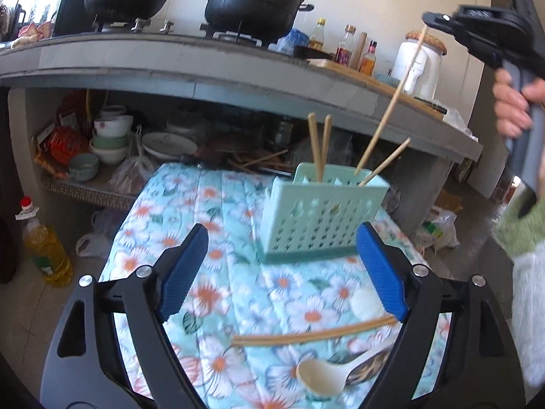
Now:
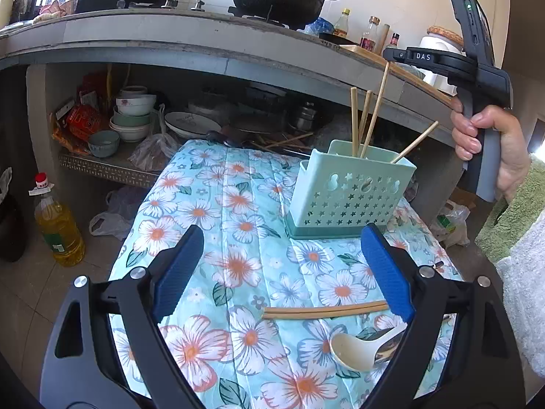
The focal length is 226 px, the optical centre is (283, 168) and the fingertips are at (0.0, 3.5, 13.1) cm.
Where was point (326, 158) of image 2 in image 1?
[289, 187]
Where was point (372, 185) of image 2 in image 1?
[342, 207]
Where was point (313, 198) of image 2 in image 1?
[279, 226]
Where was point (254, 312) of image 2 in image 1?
[222, 339]
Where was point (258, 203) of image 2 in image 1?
[229, 229]
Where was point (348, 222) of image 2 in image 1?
[319, 245]
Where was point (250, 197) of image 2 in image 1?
[221, 223]
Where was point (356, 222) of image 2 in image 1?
[329, 245]
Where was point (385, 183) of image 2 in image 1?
[356, 204]
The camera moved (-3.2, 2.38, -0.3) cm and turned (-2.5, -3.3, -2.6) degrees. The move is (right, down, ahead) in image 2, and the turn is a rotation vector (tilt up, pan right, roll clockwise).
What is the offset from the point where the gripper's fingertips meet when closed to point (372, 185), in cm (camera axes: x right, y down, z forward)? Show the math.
Match in image 1: (342, 207)
Lens distortion: too large to triangulate
Depth by eye ≈ 31.6 cm
Right of the camera ≈ 13.3 cm
Down from the camera ≈ 2.5 cm
Offset = (right, down, depth) − fingertips = (13.3, 2.5, 31.6) − (0.0, 3.5, 13.1) = (13.3, -1.0, 18.5) cm
Would the fingertips close on that exact spot? no
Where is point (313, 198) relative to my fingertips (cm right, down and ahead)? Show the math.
Match in image 1: (279, 226)
Lens distortion: small
Corrected for the turn = (279, 226) rotated by (2.5, 3.3, 2.6) degrees = (290, 216)
Disparity in x = 290 − 313 = -23 px
Pixels from centre = 290 − 283 = 7 px
Depth = (focal length × move right − pixels from centre × move ahead) ÷ disparity = (226 × (-3.2) − 7 × (-0.3)) ÷ (-23) = (-723.2 − (-2.1)) ÷ (-23) = -721.1 ÷ (-23) = 31.4 cm
Right of the camera ≈ 4.2 cm
Down from the camera ≈ 4.3 cm
Offset = (right, down, depth) − fingertips = (4.2, 4.3, 31.4) − (0.0, 3.5, 13.1) = (4.2, 0.8, 18.3) cm
Would the fingertips close on that exact spot? no
